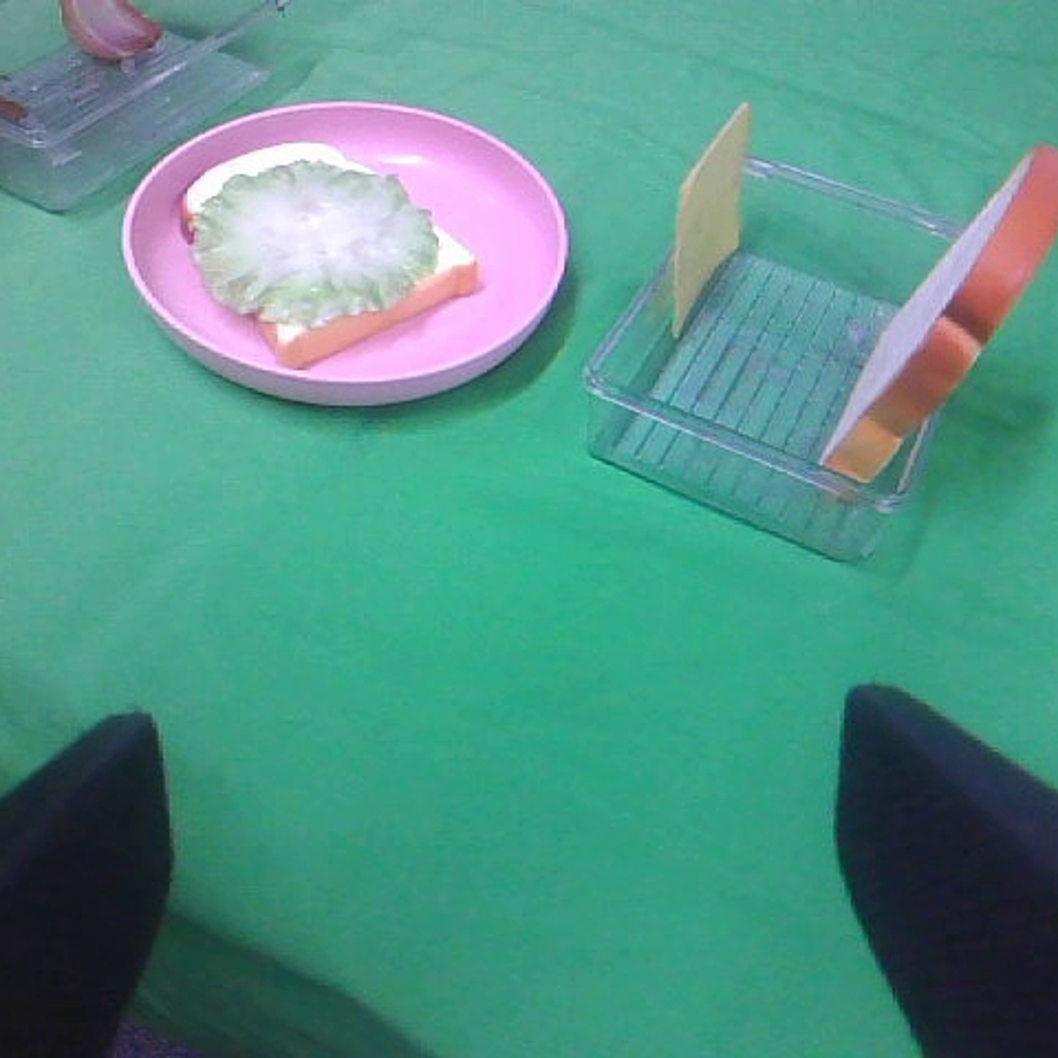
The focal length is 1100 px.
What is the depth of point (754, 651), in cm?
41.5
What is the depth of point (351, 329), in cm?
49.4
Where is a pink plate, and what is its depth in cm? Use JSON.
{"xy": [479, 188], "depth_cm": 57.4}
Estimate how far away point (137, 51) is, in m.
0.631
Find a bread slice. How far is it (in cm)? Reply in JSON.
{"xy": [455, 276], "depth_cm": 52.1}
